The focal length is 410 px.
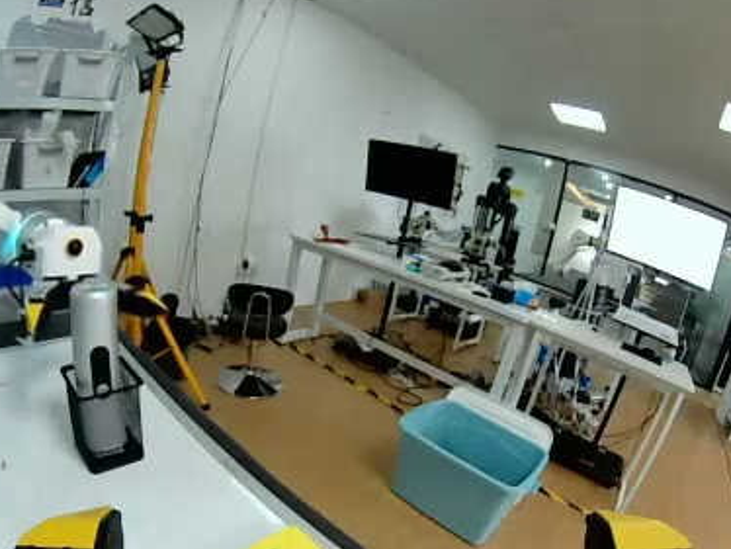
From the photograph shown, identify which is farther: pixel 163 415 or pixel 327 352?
pixel 327 352

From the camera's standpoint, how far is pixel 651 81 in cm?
260.0

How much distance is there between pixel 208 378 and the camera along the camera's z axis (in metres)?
2.109

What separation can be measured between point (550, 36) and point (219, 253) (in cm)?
308.4

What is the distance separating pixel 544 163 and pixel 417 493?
527.6 centimetres

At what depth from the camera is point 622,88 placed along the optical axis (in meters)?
3.019

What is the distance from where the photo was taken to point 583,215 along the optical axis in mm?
5148

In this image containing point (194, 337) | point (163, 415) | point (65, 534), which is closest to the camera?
point (65, 534)

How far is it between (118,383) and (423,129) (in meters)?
4.471

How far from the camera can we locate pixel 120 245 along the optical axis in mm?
2196

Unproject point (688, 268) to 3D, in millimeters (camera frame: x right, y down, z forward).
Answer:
(1549, -101, 1537)

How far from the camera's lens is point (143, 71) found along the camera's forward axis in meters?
1.658

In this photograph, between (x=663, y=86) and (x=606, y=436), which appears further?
(x=663, y=86)

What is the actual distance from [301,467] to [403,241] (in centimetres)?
163.4

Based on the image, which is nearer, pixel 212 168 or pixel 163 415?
pixel 163 415

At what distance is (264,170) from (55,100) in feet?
5.909

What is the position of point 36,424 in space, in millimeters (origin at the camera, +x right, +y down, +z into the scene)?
(-410, 167, 364)

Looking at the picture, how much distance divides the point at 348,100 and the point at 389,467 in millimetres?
3021

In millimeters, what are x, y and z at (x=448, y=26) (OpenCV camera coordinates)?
(708, -2165, 3041)

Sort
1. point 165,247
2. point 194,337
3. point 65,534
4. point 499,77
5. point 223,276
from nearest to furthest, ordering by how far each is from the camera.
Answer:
point 65,534, point 194,337, point 165,247, point 223,276, point 499,77

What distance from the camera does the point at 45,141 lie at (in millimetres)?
1318

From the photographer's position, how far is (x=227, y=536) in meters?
0.306

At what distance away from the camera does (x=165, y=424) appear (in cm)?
44.8
